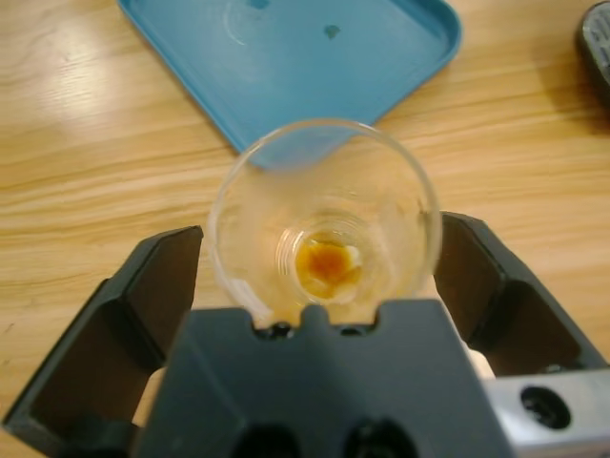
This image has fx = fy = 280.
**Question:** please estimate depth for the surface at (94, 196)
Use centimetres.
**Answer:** 19.5 centimetres.

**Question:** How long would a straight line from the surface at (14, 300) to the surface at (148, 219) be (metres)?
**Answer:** 0.108 metres.

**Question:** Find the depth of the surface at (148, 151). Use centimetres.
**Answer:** 19.8 centimetres.

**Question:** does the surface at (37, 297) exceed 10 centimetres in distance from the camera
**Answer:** Yes.

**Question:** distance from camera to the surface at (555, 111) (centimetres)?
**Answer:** 17.4 centimetres.

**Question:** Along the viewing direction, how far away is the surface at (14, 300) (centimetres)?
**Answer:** 18.6 centimetres.

